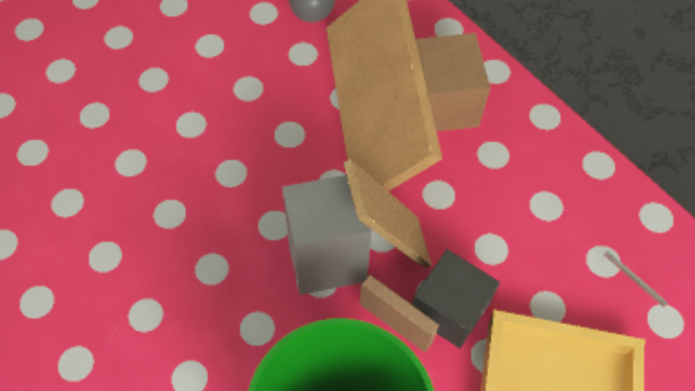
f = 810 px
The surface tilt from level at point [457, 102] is 90 deg.
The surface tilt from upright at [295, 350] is 2 deg.
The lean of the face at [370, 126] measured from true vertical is 42 deg.
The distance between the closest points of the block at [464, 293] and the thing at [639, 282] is 0.093 m.
